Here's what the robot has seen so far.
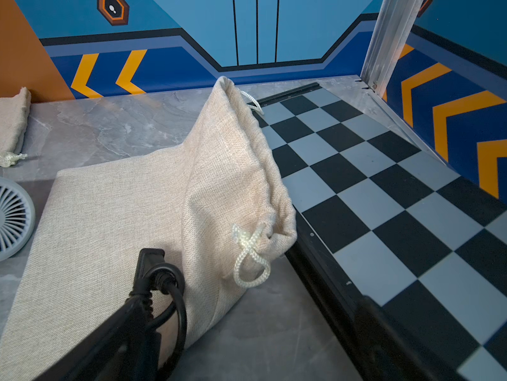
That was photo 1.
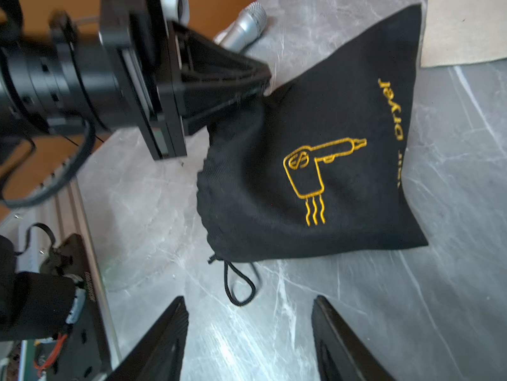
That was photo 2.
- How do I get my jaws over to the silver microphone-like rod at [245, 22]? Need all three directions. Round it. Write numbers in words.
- Left one centimetre, then up sixteen centimetres, then forward thirty-nine centimetres
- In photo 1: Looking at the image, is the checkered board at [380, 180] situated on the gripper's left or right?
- Right
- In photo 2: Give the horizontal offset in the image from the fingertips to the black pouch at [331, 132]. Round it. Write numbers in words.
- Right six centimetres
